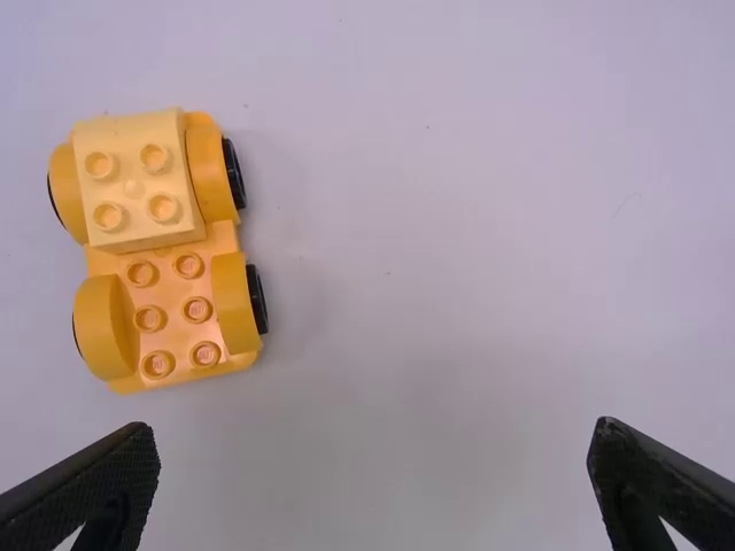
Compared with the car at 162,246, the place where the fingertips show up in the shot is lower.
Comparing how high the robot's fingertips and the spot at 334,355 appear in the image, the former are lower.
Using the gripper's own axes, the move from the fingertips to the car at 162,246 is 0.071 m left, 0.017 m up and 0.071 m forward.
